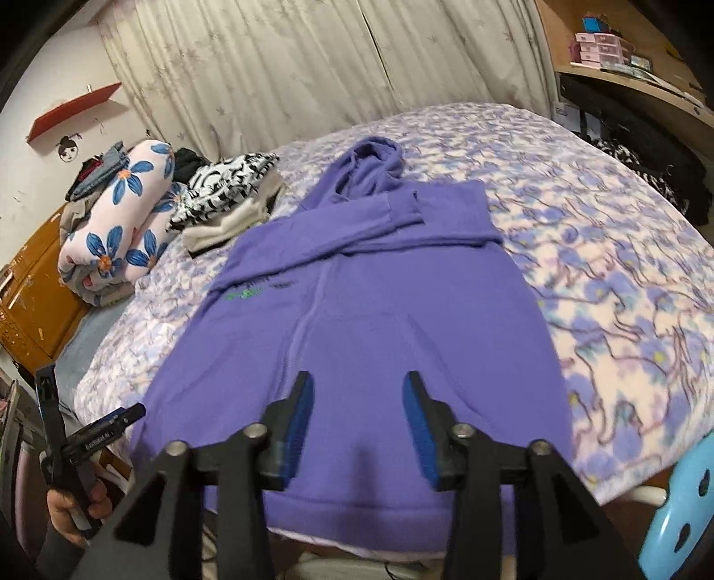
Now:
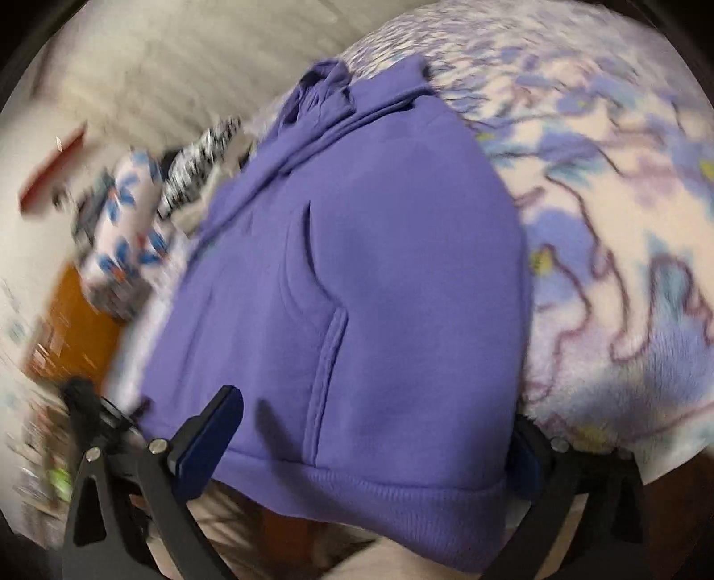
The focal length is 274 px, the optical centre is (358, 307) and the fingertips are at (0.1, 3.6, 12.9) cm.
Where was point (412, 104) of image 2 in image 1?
[484, 245]
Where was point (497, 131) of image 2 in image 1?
[545, 301]
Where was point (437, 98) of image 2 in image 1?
[502, 248]
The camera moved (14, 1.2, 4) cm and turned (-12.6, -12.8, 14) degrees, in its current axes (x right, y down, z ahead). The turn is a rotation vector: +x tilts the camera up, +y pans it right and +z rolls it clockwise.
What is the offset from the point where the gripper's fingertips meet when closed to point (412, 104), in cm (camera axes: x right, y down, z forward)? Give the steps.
In image 1: (484, 245)
Lens distortion: noticeable, but triangulation still works here
With the camera's turn undone = (484, 245) rotated by (12.6, 12.8, -14) degrees = (553, 117)
Disparity in x = 553 - 412 = 141 px
Pixels from centre = 553 - 358 = 195 px
Depth = (focal length * move right - pixels from centre * move ahead) / disparity = (274 * 14 - 195 * 4) / 141 = (3836 - 780) / 141 = 3056 / 141 = 21.7 cm
Right of the camera ≈ 5.5 cm
Down from the camera ≈ -20.5 cm
From the fingertips = (right, down, depth) - fingertips = (5.5, -20.5, 21.7) - (0.1, 3.6, 12.9) = (5.4, -24.1, 8.8) cm
Is that point where the fingertips would close? no
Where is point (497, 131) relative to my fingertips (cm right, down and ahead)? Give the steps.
In image 1: (545, 301)
Lens distortion: too large to triangulate
Depth by eye ≈ 13.9 cm
Right of the camera ≈ 9.4 cm
Down from the camera ≈ -11.8 cm
From the fingertips = (right, down, depth) - fingertips = (9.4, -11.8, 13.9) - (0.1, 3.6, 12.9) = (9.3, -15.4, 1.0) cm
Is that point where the fingertips would close? no
